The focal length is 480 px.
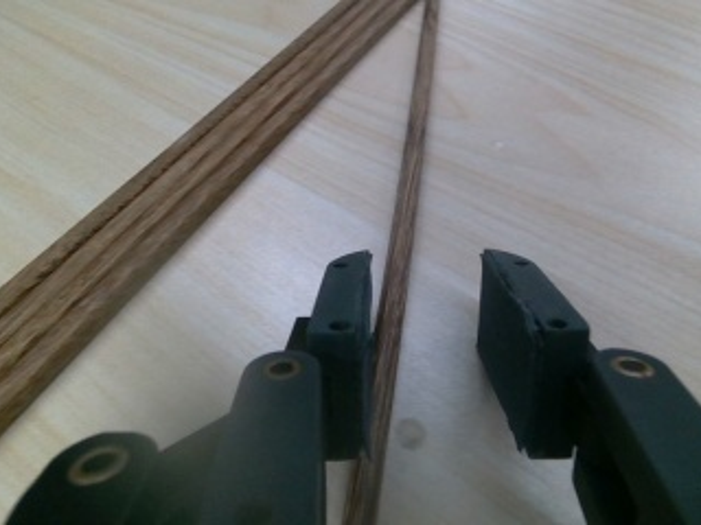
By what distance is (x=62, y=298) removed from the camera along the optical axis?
12.0cm

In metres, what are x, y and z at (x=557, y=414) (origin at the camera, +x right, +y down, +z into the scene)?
(0.032, 0.024, 0.072)

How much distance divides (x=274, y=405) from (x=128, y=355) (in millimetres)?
70

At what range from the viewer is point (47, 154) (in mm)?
152

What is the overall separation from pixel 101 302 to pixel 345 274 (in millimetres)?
67

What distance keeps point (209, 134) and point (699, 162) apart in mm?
142

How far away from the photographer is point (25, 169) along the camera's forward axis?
149 mm

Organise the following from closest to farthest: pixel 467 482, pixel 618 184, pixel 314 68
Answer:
pixel 467 482, pixel 618 184, pixel 314 68

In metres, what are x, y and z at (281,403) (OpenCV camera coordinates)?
(-0.009, 0.018, 0.062)

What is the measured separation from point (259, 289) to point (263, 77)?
7.4 cm

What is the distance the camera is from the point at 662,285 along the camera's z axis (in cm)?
11.2

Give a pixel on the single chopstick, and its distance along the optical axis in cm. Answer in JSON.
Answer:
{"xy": [404, 219], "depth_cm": 12.8}

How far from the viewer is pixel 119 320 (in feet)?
0.40

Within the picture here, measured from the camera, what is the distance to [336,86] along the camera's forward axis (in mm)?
155

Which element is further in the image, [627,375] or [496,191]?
[496,191]

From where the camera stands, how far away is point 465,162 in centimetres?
13.5

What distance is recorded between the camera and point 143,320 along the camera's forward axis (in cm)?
12.1

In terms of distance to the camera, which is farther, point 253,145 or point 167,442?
point 253,145
